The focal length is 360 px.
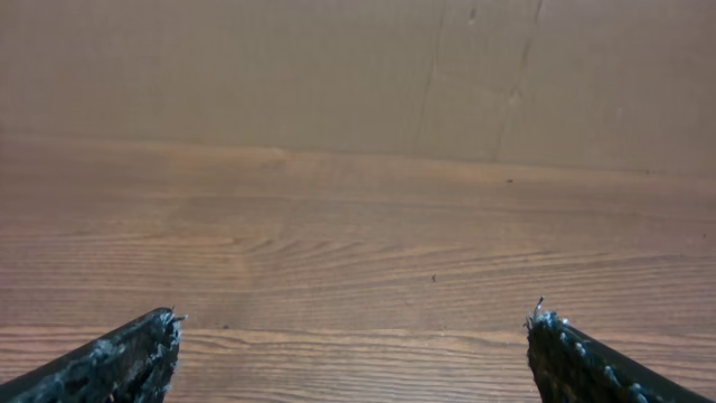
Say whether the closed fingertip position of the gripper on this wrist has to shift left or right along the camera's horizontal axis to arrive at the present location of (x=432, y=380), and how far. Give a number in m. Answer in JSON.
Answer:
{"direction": "right", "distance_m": 0.056}

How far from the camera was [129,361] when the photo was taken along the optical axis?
0.075 metres

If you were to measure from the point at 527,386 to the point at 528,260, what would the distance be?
0.554 feet

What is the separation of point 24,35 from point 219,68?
10.46 inches

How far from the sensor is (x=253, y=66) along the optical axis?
54.9 centimetres

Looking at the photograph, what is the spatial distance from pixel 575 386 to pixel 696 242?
569mm

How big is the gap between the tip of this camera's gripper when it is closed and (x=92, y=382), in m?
0.056

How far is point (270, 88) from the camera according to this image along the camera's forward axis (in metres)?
0.565

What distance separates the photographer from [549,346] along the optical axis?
86 millimetres

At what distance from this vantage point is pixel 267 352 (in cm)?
27.8

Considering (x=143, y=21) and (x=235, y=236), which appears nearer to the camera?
(x=235, y=236)

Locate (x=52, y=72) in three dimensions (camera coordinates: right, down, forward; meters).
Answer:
(-0.453, -0.192, 0.531)

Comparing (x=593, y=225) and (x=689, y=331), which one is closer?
(x=689, y=331)

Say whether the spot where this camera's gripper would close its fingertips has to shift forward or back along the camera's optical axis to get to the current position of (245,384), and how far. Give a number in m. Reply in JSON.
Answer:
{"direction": "forward", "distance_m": 0.159}

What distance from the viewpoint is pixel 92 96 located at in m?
0.550

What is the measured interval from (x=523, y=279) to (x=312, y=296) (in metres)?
0.221

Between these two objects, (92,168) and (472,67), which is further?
(472,67)

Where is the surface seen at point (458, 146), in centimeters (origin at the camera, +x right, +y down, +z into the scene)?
(17.2, -9.7, 63.1)

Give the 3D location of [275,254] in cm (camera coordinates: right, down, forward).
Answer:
(-8.6, 5.4, 37.6)

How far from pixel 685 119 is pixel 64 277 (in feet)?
3.028

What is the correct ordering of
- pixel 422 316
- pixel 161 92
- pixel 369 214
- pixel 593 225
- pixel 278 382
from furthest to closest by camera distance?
1. pixel 161 92
2. pixel 593 225
3. pixel 369 214
4. pixel 422 316
5. pixel 278 382

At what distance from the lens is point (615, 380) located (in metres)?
0.065

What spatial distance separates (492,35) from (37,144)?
70.7 cm

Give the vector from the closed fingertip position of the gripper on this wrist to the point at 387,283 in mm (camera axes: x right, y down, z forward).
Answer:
(29, 46, 261)

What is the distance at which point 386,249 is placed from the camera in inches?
15.82

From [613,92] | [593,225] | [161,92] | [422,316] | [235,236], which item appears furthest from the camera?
[613,92]

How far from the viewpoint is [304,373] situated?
0.266 meters
